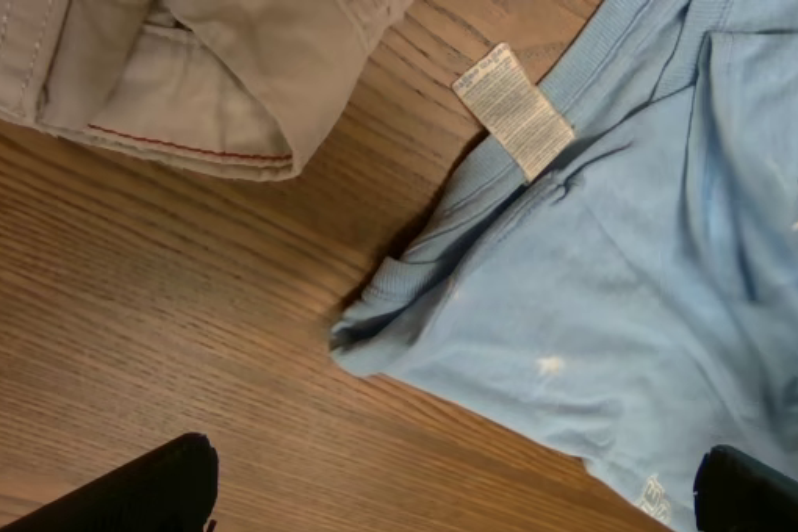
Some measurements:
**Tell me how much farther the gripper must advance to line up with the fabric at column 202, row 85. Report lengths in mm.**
75

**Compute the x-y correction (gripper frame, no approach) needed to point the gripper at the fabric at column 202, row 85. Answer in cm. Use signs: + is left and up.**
6.9, 6.0

